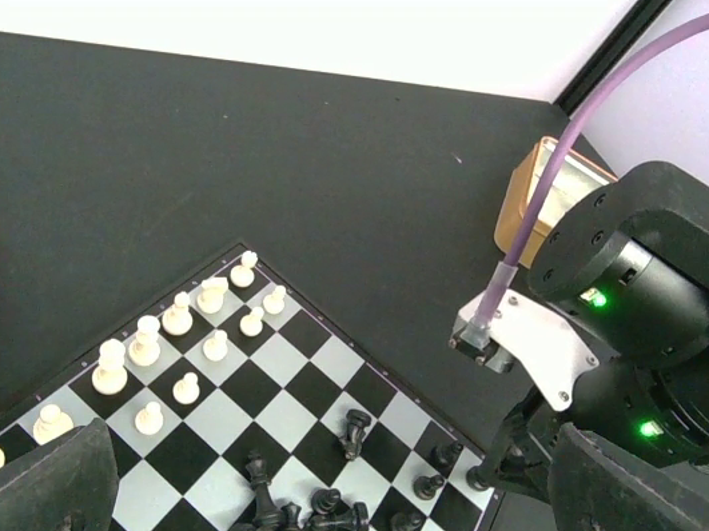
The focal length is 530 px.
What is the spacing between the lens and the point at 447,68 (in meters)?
0.765

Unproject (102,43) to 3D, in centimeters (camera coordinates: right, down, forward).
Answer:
(-26.6, -23.4, 54.0)

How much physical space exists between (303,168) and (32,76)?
259 millimetres

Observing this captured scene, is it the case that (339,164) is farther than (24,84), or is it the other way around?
(339,164)

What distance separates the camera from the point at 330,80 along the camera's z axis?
650 mm

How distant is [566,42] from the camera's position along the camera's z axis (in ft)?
2.671

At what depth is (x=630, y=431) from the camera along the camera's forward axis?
24.6 cm

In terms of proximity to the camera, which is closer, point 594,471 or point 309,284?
point 594,471

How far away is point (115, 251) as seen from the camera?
38.3cm

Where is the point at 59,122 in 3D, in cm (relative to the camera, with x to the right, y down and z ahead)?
(-25.4, -12.4, 43.9)

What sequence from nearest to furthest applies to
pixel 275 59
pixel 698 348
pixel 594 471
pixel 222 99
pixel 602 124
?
pixel 594 471
pixel 698 348
pixel 222 99
pixel 275 59
pixel 602 124

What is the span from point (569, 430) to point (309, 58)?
643 mm

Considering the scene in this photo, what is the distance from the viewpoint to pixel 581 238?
0.220 meters

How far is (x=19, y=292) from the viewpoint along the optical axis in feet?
1.099

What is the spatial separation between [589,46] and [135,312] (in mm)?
808

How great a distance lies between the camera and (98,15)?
519 mm

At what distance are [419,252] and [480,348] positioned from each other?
9.14 inches

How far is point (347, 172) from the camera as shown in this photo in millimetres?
551

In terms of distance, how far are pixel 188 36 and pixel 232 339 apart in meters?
0.385

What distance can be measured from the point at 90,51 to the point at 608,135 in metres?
0.770

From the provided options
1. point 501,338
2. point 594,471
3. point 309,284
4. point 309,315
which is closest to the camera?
point 594,471

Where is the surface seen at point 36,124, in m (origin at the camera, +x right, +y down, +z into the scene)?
(-0.266, -0.118, 0.426)

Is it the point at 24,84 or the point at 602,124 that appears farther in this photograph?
the point at 602,124
